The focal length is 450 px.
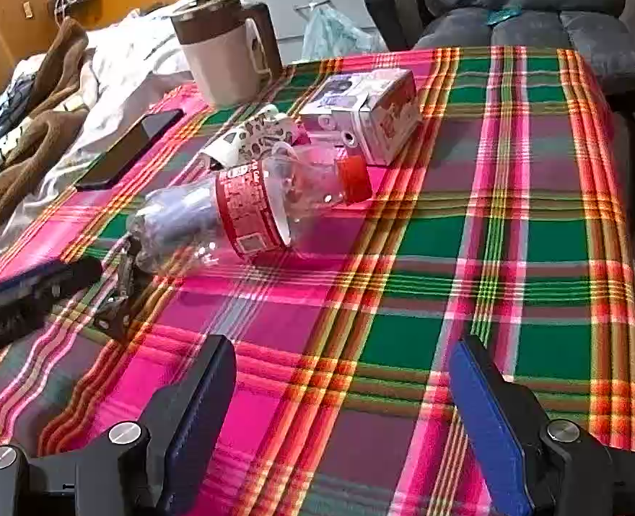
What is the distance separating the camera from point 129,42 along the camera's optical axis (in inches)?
45.95

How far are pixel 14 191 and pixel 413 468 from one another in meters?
0.82

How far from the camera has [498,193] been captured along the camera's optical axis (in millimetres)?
265

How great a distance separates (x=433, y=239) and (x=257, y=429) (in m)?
0.14

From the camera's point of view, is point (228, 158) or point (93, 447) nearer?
point (93, 447)

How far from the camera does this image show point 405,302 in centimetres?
23.0

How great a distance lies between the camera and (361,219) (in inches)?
11.39

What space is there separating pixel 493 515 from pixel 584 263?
0.14m

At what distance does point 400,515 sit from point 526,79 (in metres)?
0.39

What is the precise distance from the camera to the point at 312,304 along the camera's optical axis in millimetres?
248

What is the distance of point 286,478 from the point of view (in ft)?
0.58

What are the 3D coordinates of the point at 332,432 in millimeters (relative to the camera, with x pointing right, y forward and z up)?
(6, 189, -78)

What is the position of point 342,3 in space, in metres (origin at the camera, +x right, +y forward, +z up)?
(0.051, 0.877, 0.566)

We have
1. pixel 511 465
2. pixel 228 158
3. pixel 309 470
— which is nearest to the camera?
pixel 511 465

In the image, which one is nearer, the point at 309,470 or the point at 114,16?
the point at 309,470

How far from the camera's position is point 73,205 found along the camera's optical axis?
1.471ft

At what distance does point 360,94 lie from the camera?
1.015ft

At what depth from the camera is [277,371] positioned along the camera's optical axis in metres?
0.22

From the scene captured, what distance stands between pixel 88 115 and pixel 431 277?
0.97m

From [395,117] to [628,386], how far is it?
0.805ft

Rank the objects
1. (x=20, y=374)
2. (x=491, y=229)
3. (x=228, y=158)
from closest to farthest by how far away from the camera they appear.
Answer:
(x=491, y=229) < (x=20, y=374) < (x=228, y=158)

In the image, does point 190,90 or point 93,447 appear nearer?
point 93,447

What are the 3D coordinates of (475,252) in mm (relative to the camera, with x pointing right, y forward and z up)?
(89, 240, 3)
